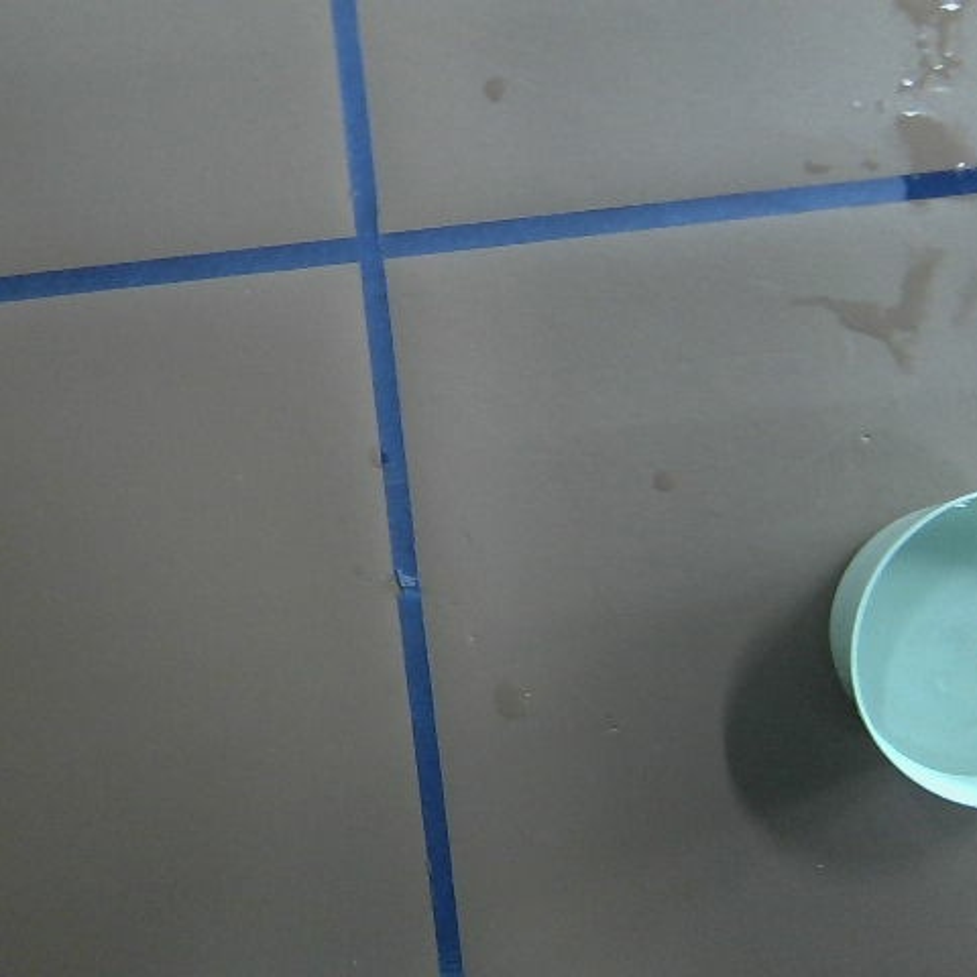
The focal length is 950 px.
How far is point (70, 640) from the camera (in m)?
0.378
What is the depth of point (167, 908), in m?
0.386
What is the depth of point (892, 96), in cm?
36.7
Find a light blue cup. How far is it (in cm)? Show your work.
Pixel: (953, 605)
Endpoints: (951, 501), (951, 798)
Size in the image = 798 - 501 = 297 px
True size ≈ 11.3 cm
Distance from the camera = focal length × true size / size in the image = 950 × 11.3 / 297 = 36.1 cm
